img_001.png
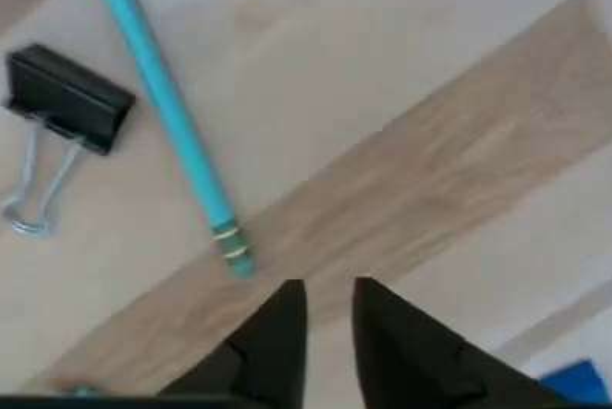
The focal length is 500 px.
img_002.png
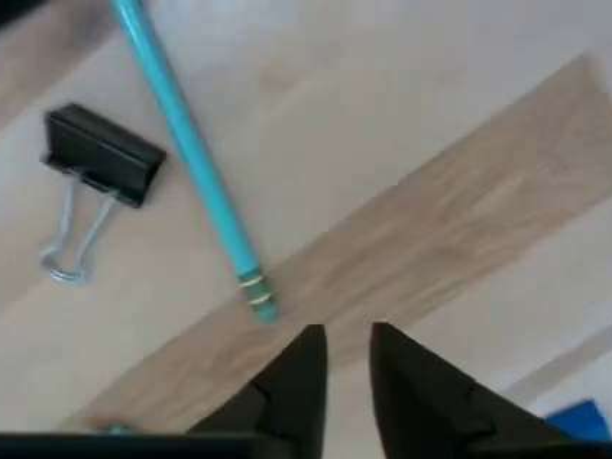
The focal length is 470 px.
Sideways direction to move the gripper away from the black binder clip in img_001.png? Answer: right
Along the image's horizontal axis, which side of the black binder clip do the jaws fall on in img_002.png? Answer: right
